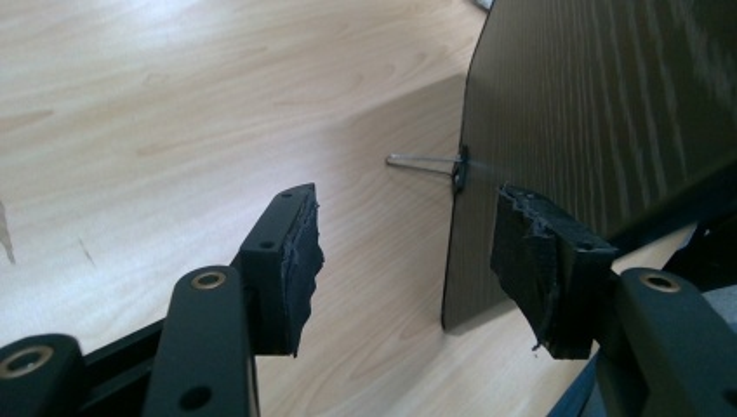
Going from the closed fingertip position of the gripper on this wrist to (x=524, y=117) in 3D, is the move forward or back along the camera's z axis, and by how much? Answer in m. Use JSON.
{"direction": "forward", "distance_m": 0.109}

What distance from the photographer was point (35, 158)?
0.256 m

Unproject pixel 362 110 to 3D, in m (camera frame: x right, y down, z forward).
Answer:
(-0.006, -0.095, 0.366)

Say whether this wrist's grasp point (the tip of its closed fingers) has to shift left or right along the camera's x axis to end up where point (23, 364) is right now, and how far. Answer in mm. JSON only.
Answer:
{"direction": "left", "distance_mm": 60}

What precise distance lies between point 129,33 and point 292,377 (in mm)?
305

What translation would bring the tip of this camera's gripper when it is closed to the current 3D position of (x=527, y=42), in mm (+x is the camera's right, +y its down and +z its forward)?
(92, -108, 129)

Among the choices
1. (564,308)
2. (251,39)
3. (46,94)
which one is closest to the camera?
(564,308)

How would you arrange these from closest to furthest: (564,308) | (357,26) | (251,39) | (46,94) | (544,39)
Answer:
(564,308)
(544,39)
(46,94)
(251,39)
(357,26)

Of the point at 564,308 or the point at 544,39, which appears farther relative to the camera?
the point at 544,39

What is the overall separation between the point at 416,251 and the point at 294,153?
0.443ft

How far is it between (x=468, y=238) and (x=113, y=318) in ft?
0.815

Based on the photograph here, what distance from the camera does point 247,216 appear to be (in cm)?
29.2

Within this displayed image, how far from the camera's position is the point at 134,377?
0.061m

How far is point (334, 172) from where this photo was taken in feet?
1.086

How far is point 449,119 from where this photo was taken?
0.401 metres

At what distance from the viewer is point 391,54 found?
40.5 centimetres

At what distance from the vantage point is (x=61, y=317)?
0.758ft

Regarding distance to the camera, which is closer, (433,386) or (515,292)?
(515,292)

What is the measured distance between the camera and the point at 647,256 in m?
0.433

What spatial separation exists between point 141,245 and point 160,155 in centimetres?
7.1

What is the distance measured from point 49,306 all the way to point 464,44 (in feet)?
1.519

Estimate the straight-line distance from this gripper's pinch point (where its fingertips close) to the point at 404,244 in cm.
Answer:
22.1

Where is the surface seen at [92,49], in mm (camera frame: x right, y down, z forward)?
(-218, -126, 296)

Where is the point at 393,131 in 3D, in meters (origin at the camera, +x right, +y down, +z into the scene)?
(0.025, -0.076, 0.370)

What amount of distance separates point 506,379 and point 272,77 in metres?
0.336

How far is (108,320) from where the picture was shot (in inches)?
9.38
